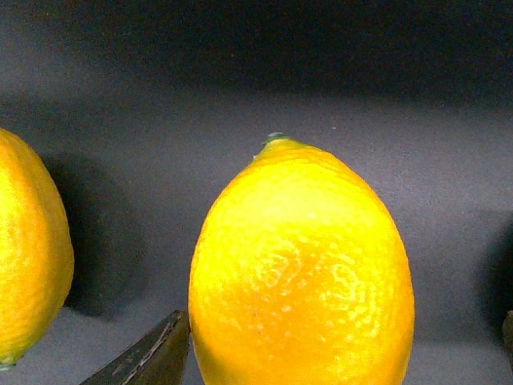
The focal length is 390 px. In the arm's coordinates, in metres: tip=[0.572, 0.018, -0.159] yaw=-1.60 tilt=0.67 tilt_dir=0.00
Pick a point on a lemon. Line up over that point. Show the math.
Lemon: pixel (302, 301)
Where the gripper would land: (342, 325)
Gap right in the image ≈ -0.009 m
Gap up in the image ≈ 0.007 m
Image right, in the arm's axes = (cos(yaw), sin(yaw)) = (cos(-1.60), sin(-1.60)) = (-0.029, -1.000)
Image up, in the arm's axes = (-sin(yaw), cos(yaw)) = (1.000, -0.029)
Move = gap right × image right + gap up × image up = -0.009 × (-0.029, -1.000) + 0.007 × (1.000, -0.029) = (0.007, 0.009) m
Target = tip + move = (0.572, 0.018) + (0.007, 0.009) = (0.579, 0.027) m
Distance to move = √(0.007² + 0.009²) = 0.011 m
Lined up before the move (within 0.02 m)? 0.011 < 0.02, so yes
